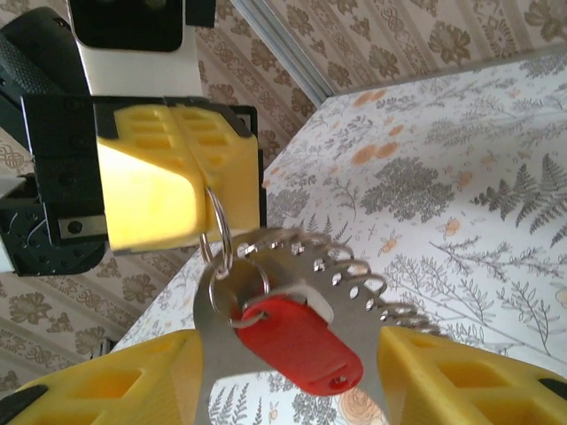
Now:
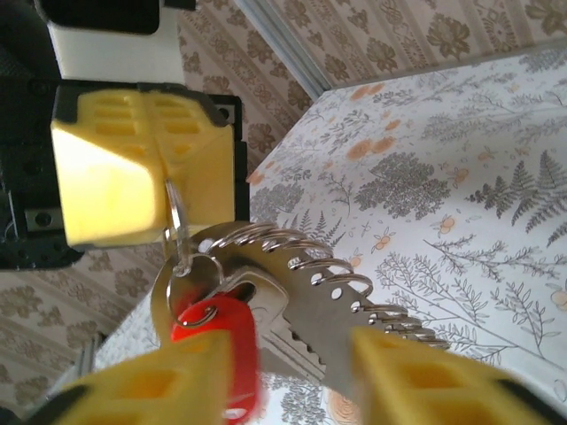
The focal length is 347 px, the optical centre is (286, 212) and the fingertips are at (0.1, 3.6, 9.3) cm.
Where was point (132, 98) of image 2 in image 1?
[161, 113]
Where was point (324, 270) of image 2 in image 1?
[343, 271]
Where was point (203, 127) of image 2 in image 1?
[230, 139]
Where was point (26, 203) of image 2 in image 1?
[59, 212]
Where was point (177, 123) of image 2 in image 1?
[207, 135]
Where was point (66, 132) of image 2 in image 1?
[110, 147]
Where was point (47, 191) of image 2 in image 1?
[79, 201]
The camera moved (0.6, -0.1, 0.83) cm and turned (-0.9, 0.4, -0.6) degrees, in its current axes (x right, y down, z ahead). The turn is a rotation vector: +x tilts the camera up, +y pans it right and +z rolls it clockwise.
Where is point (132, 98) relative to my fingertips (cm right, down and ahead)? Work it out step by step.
Match in image 1: (161, 113)
Lens distortion: small
With the camera's turn undone = (161, 113) rotated by (0.9, -0.4, 0.6) degrees = (159, 105)
Shift in x = 159 - 132 = 27 px
Pixels from centre = 159 - 286 = -127 px
Depth = (focal length * move right - pixels from centre * move ahead) / shift = (347 * 0.6 - (-127) * 0.83) / 27 = (208.2 - (-105.41)) / 27 = 313.61 / 27 = 11.6 cm
Right of the camera = (x - centre x) * depth / focal length = (132 - 286) * 11.6 / 347 = -5.1 cm
Down from the camera = (y - centre y) * depth / focal length = (98 - 212) * 11.6 / 347 = -3.8 cm
From the fingertips = (right, down, depth) - fingertips = (-5.1, -3.8, 11.6) - (0.1, 3.6, 9.3) = (-5.2, -7.4, 2.3) cm
If I closed now, would that point be between the fingertips? no
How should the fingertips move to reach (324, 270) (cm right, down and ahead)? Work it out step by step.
Match in image 1: (343, 271)
Lens distortion: small
With the camera's turn undone = (343, 271) rotated by (0.9, -0.4, 0.6) degrees = (340, 266)
Shift in x = 340 - 324 = 16 px
Pixels from centre = 340 - 286 = 54 px
Depth = (focal length * move right - pixels from centre * move ahead) / shift = (347 * 0.6 - 54 * 0.83) / 16 = (208.2 - 44.82) / 16 = 163.38 / 16 = 10.2 cm
Right of the camera = (x - centre x) * depth / focal length = (324 - 286) * 10.2 / 347 = 1.1 cm
Down from the camera = (y - centre y) * depth / focal length = (270 - 212) * 10.2 / 347 = 1.7 cm
From the fingertips = (right, down, depth) - fingertips = (1.1, 1.7, 10.2) - (0.1, 3.6, 9.3) = (1.0, -1.9, 0.9) cm
If I closed now, would that point be between the fingertips? no
